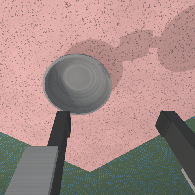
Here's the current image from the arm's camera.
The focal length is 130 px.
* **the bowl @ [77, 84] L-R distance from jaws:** left by 4.1 centimetres
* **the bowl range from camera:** 22.1 centimetres
